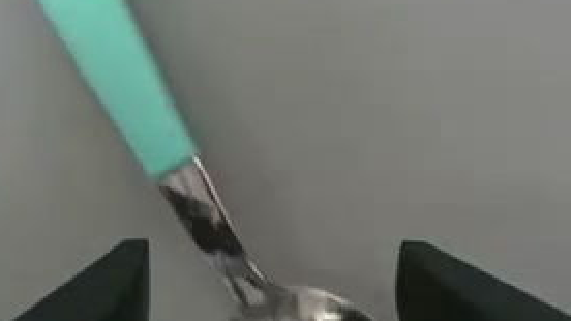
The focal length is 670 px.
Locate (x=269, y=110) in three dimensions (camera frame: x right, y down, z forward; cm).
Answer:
(-0.3, -0.9, 12.8)

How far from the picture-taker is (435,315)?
93 millimetres

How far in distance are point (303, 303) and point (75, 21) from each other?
0.065 metres

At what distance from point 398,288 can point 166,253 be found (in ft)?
0.151

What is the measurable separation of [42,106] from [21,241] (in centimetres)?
2.8

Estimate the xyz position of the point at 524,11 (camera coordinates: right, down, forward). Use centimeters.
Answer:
(4.2, -2.6, 12.3)

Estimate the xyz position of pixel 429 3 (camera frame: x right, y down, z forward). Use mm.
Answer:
(26, -29, 125)

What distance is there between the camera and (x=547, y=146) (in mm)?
123

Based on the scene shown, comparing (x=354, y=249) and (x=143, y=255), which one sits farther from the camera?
(x=354, y=249)

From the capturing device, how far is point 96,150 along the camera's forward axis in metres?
0.131

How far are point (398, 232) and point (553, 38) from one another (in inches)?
1.72

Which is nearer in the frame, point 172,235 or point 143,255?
point 143,255

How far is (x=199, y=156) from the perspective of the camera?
0.128m

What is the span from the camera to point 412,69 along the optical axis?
12.5cm

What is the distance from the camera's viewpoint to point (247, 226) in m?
0.128

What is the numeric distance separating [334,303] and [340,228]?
0.014 meters

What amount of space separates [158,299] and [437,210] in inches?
2.17

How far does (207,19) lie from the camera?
0.422 feet

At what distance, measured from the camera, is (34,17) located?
0.433ft

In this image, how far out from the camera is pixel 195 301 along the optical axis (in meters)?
0.128

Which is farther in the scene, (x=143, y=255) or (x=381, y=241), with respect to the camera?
(x=381, y=241)
